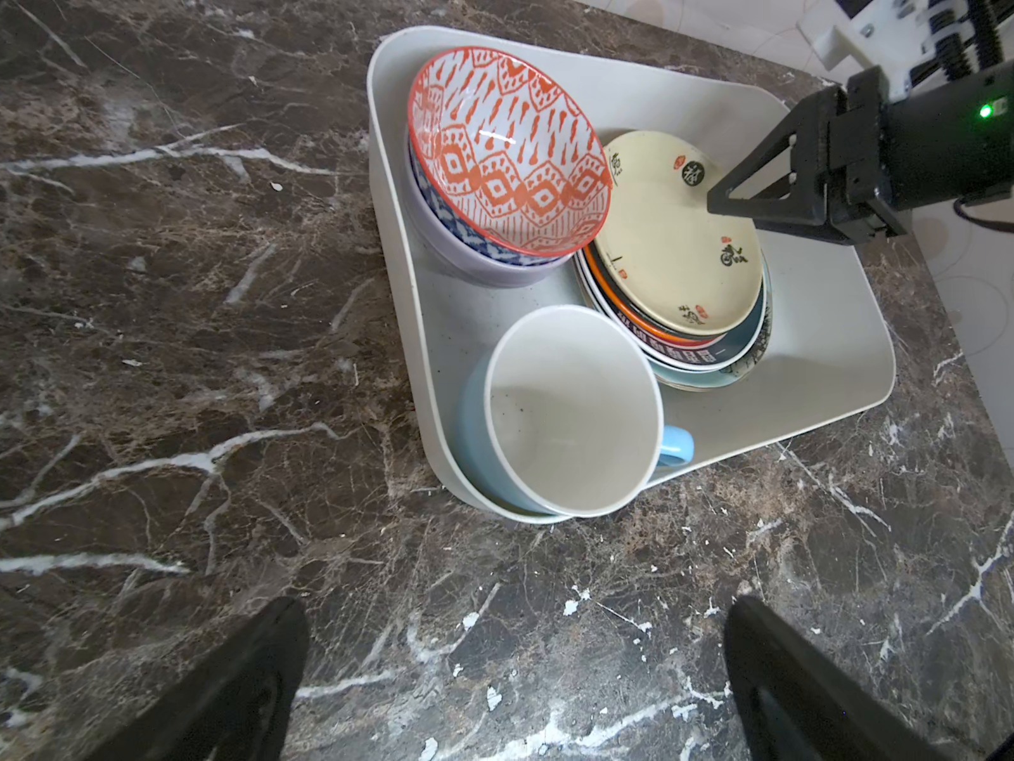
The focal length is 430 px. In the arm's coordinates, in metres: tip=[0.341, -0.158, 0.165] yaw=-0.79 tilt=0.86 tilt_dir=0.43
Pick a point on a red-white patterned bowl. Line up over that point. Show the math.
Red-white patterned bowl: at (504, 141)
Going straight down, the gripper lands at: (403, 572)
Gap right in the picture ≈ 0.036 m
Gap up in the picture ≈ 0.238 m
Picture right, in the arm's axes = (cos(yaw), sin(yaw)) = (cos(-0.79), sin(-0.79)) = (0.704, -0.710)
Picture up, in the arm's axes = (-sin(yaw), cos(yaw)) = (0.710, 0.704)
Move = gap right · picture right + gap up · picture up = 0.036 · (0.704, -0.710) + 0.238 · (0.710, 0.704) = (0.194, 0.142) m
Goal = tip + move = (0.341, -0.158) + (0.194, 0.142) = (0.535, -0.016) m
Length of the move = √(0.194² + 0.142²) = 0.240 m
Lined up before moving (within 0.02 m)? 0.240 ≥ 0.02, so no
